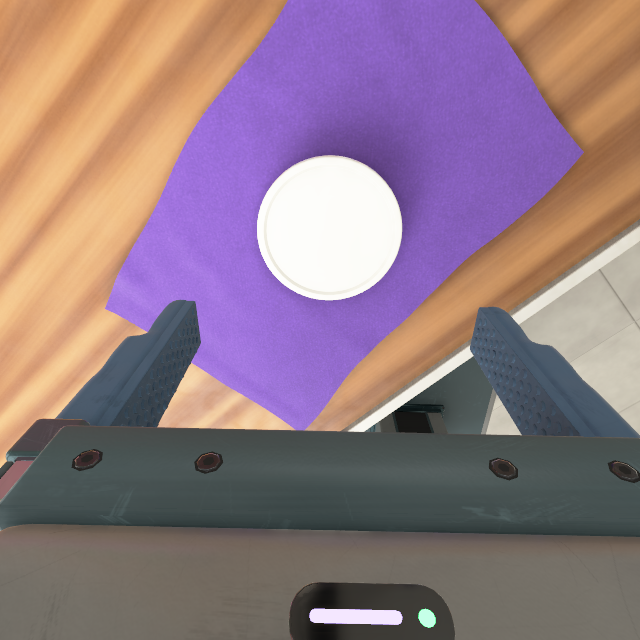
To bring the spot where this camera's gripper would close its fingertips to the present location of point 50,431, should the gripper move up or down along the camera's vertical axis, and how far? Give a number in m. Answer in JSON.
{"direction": "down", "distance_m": 0.022}

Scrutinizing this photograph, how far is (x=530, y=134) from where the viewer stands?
30.1 cm

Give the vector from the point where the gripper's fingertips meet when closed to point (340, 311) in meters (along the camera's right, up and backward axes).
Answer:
(0.012, 0.010, -0.206)

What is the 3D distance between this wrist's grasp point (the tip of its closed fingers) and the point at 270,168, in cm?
19.7

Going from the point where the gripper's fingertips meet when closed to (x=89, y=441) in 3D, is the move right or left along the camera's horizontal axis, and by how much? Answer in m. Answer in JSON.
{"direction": "left", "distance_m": 0.048}

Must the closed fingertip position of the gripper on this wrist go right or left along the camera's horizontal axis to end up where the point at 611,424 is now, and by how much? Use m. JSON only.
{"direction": "right", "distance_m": 0.064}

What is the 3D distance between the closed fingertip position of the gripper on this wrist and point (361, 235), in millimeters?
150

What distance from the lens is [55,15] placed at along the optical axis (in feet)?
0.90

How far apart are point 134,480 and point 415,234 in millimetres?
308

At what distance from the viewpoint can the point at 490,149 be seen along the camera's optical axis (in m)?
0.31

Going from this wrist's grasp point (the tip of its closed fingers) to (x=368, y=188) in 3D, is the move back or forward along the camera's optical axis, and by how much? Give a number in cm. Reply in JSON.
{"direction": "forward", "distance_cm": 11.8}

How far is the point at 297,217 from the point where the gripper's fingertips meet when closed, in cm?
15.1

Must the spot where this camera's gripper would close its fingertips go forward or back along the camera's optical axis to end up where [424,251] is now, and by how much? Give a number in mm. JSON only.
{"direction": "forward", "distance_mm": 179}

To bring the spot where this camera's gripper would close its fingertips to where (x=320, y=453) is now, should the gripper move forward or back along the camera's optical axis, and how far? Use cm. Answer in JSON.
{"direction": "back", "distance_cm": 9.2}

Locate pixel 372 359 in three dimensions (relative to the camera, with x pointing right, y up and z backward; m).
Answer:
(0.052, -0.039, -0.398)

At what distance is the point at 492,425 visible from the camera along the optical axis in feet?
4.57

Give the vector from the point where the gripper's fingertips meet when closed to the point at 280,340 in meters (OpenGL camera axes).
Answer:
(-0.044, -0.017, -0.221)

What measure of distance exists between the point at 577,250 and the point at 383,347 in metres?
0.19

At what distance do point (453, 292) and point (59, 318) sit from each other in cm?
36.7

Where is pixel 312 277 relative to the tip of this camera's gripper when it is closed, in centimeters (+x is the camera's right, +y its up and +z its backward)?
(-1.2, 3.5, -14.9)
